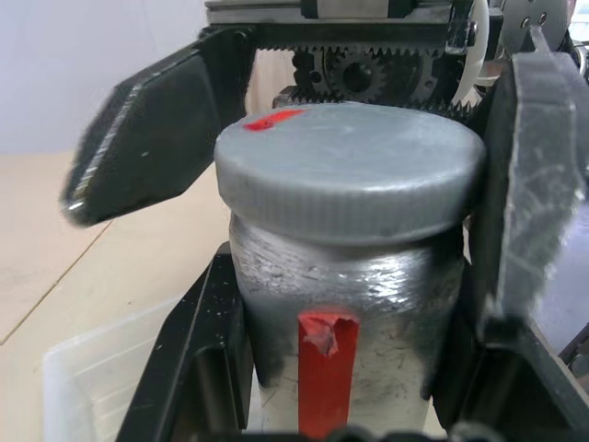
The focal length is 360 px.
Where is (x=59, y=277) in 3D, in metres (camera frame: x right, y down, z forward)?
(-0.223, 0.053, 0.341)

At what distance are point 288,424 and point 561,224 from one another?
0.205ft

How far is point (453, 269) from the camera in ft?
0.200

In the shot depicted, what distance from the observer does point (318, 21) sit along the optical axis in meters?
0.096

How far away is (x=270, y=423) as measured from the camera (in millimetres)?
81

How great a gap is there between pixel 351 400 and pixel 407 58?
0.083m

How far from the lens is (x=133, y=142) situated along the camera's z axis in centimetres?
6.7

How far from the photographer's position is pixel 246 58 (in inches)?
4.05

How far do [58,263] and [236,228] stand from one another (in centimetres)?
37.6

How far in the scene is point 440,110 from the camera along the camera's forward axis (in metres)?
0.095

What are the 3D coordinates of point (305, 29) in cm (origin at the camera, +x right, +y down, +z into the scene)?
(0.3, -5.3, 9.9)

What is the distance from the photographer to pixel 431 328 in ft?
0.204

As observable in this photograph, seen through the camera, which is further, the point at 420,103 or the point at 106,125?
the point at 420,103

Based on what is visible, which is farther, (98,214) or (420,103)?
(420,103)

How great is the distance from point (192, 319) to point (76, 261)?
1.195 ft

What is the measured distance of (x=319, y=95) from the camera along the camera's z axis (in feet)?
0.367

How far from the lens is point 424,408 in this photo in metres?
0.075

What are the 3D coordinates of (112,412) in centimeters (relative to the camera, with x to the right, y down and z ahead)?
(-10.7, 11.3, 21.1)

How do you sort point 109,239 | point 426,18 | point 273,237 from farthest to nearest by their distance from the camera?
point 109,239
point 426,18
point 273,237

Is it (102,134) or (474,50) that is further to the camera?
(474,50)

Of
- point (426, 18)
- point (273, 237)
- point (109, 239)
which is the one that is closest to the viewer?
point (273, 237)

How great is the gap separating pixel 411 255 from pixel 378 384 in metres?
0.026
